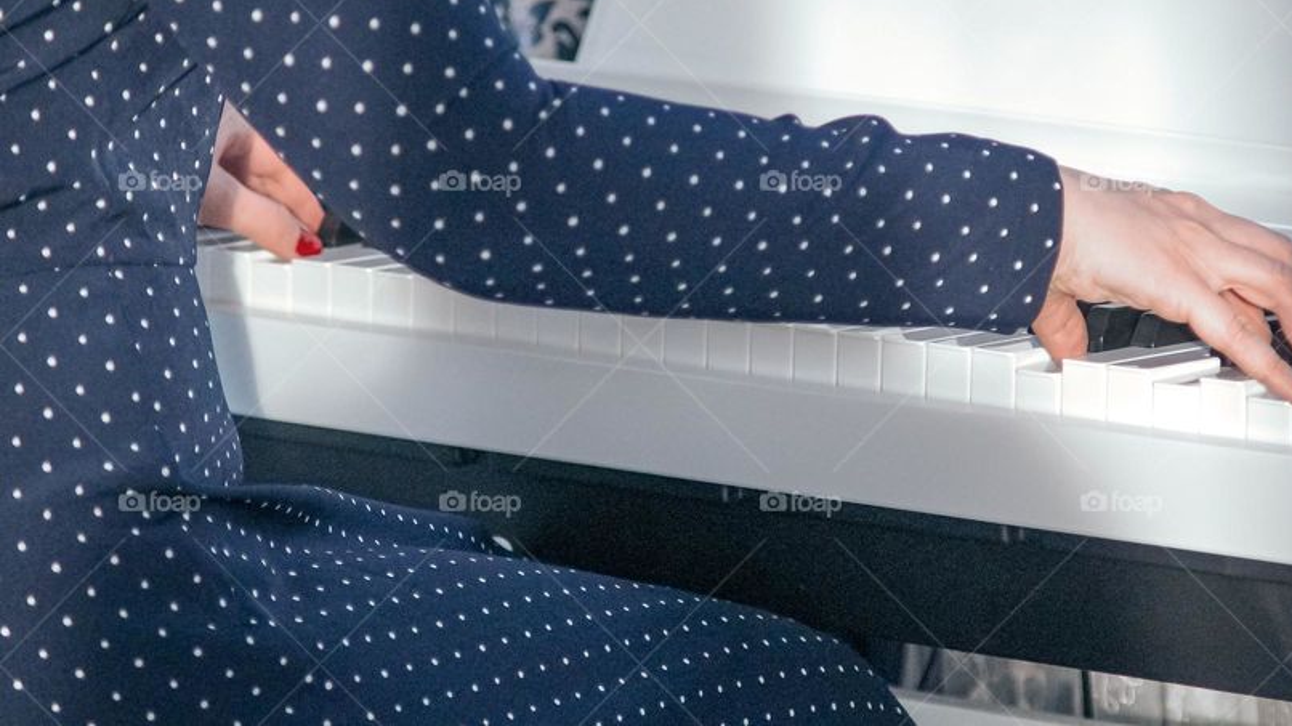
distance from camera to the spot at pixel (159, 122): 1.16 m
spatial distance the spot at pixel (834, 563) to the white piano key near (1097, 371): 0.21 m
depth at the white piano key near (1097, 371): 1.20 m
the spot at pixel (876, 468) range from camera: 1.25 m
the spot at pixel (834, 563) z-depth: 1.33 m
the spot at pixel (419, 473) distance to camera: 1.46 m
